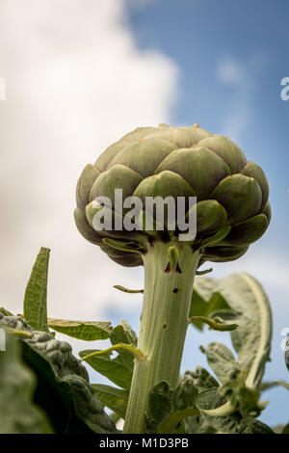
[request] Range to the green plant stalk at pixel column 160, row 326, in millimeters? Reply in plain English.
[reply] Roughly 415 mm from the viewpoint.
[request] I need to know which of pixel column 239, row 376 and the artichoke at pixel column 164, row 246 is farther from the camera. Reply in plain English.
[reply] The more distant is the artichoke at pixel column 164, row 246.
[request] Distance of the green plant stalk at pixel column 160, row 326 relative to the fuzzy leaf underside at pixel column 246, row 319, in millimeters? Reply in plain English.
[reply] approx 67 mm
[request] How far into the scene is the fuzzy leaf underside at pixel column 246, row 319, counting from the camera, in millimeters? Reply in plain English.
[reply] The fuzzy leaf underside at pixel column 246, row 319 sits about 457 mm away.
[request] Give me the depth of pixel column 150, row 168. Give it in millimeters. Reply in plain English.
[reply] Roughly 415 mm from the viewpoint.
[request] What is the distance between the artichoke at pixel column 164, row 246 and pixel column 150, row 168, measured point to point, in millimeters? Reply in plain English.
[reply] Estimated: 44 mm.
